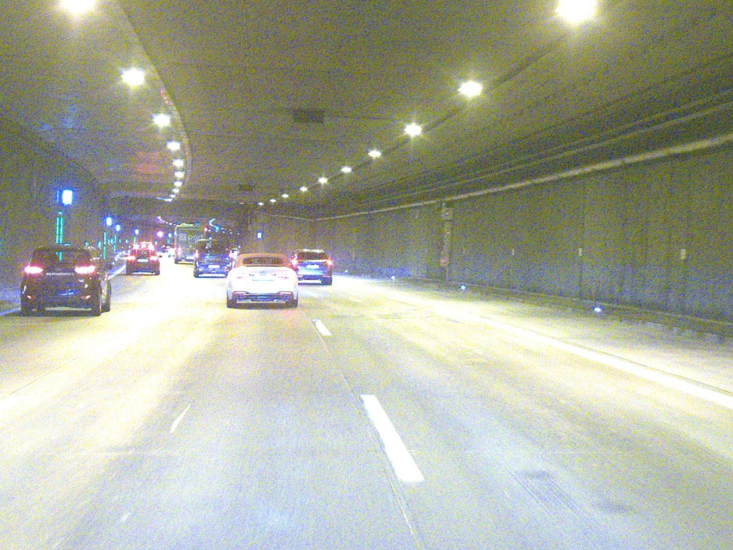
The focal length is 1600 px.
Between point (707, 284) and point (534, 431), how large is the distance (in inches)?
765

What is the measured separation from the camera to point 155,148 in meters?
62.6

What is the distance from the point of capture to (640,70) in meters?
29.7

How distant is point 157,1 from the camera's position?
78.1ft

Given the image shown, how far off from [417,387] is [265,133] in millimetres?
34978

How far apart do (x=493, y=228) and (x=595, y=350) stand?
1431 inches

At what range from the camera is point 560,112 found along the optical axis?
39313 millimetres

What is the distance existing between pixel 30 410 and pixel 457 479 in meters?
5.52

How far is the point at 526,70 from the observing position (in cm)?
3062

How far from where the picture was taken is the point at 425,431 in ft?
43.3

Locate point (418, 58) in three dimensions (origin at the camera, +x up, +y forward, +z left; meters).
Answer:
(3.94, 29.48, -0.95)

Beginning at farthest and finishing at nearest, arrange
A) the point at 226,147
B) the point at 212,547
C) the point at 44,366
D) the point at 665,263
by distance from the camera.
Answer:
the point at 226,147 → the point at 665,263 → the point at 44,366 → the point at 212,547

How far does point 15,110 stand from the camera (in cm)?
4372

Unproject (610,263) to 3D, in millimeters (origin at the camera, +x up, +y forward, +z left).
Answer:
(282, 40869, -6234)

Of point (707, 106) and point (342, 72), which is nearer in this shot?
point (707, 106)

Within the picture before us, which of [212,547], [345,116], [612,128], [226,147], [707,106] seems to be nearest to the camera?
[212,547]

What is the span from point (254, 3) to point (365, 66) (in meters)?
8.19

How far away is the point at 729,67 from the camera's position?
1082 inches

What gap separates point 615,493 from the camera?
997 cm

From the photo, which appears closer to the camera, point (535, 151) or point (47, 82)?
point (47, 82)

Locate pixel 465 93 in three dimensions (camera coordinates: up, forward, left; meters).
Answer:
(4.01, 35.79, -2.21)

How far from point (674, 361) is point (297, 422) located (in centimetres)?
885

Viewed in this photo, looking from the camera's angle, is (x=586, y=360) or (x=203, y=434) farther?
(x=586, y=360)
